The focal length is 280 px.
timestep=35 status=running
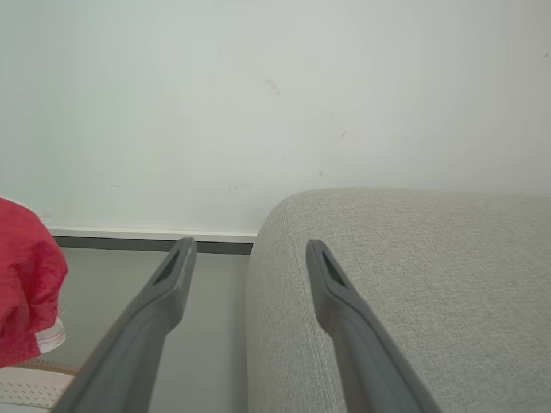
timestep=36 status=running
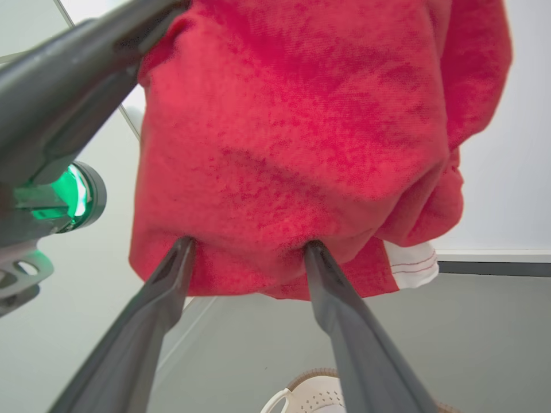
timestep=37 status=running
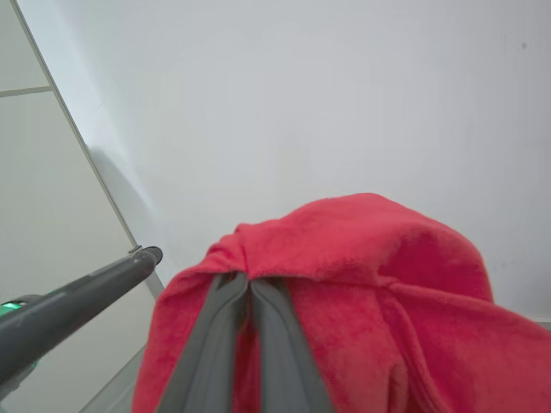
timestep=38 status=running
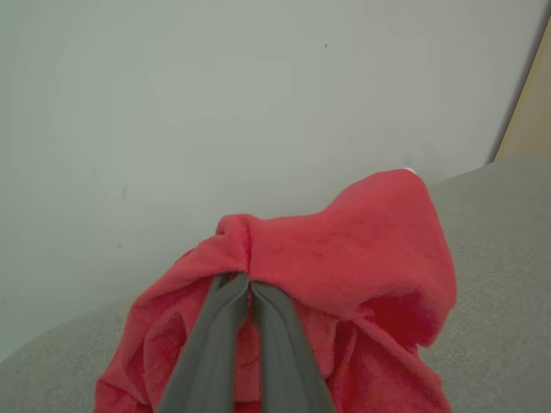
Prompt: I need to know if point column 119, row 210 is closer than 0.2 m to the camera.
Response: Nope

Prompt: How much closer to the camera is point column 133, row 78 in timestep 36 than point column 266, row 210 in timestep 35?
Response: 0.61 m

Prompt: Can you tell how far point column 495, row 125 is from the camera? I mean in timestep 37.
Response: 0.49 m

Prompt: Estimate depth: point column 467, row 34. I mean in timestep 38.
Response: 0.60 m

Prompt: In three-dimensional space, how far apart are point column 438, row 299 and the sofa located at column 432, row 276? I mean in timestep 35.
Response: 0.03 m

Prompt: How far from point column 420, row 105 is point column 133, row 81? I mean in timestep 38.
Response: 0.55 m

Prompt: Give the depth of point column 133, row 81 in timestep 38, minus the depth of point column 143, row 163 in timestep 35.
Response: -0.27 m

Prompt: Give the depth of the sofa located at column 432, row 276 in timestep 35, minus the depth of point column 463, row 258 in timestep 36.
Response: -0.43 m

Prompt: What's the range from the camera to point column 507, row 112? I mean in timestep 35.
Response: 0.64 m

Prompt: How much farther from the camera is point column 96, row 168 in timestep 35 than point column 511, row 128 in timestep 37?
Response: 0.13 m

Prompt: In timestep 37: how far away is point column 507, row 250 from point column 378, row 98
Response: 0.39 m

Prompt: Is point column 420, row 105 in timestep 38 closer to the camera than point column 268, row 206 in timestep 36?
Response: Nope

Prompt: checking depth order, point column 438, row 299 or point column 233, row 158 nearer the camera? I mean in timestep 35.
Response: Point column 438, row 299

